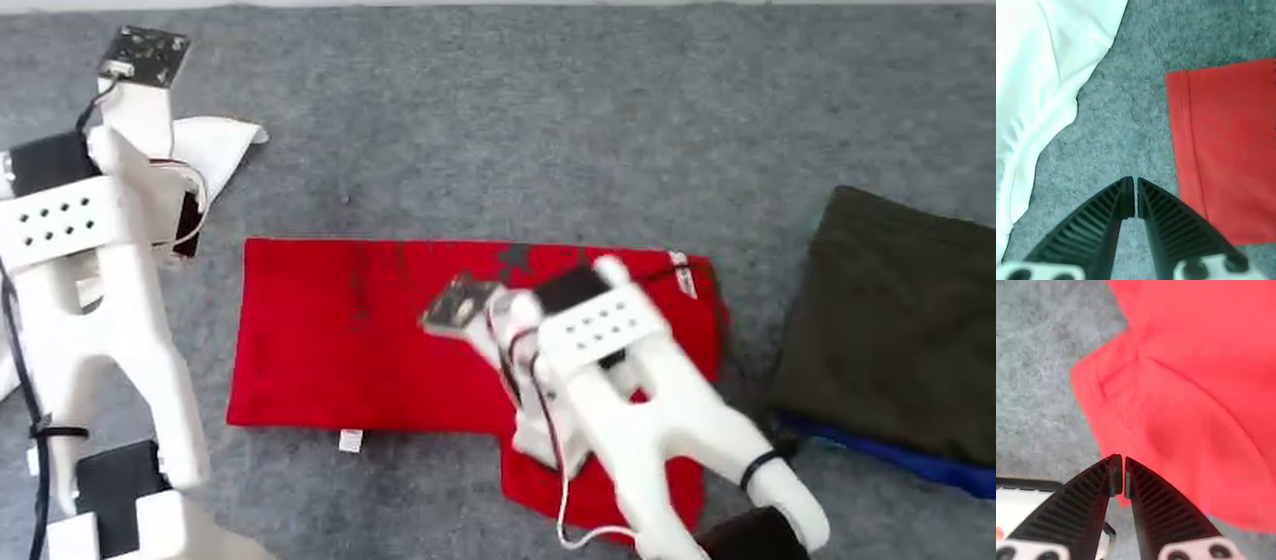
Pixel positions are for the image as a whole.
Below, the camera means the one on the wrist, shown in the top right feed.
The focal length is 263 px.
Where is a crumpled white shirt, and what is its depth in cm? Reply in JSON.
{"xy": [1016, 87], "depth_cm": 18.8}
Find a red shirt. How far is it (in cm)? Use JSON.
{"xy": [1243, 146], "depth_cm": 21.6}
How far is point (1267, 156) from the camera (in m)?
0.215
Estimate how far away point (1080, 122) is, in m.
0.227
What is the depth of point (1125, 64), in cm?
21.5
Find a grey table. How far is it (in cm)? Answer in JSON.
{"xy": [1132, 105], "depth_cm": 21.9}
